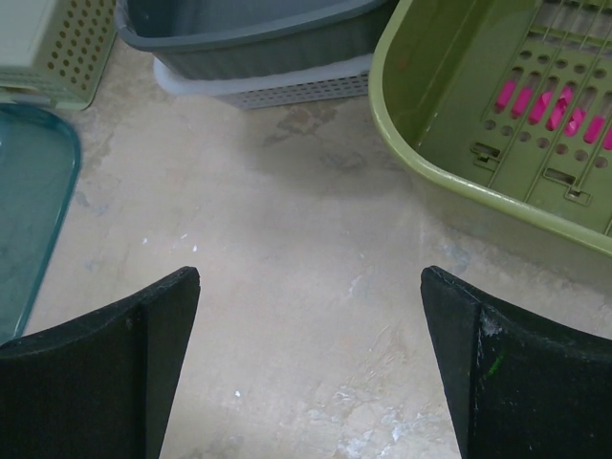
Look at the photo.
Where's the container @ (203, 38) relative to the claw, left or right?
I'm going with left.
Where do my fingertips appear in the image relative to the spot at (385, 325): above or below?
The fingertips appear above the spot at (385, 325) in the image.
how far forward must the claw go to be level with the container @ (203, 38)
Around 186 millimetres forward.
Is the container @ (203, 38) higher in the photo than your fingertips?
Yes.
